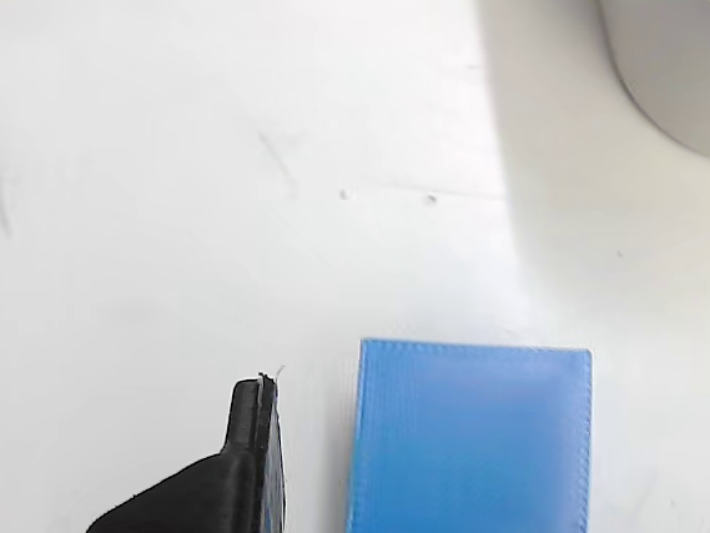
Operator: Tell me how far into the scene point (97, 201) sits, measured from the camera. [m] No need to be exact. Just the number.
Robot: 0.24
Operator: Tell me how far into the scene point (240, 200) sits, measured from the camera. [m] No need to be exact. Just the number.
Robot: 0.24
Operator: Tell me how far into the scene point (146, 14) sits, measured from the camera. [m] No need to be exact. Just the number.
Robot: 0.27
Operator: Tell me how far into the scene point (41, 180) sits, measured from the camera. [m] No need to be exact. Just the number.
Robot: 0.25
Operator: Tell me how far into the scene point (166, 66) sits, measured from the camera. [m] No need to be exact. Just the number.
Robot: 0.26
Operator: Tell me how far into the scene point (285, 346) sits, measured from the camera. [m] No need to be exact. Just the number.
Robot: 0.23
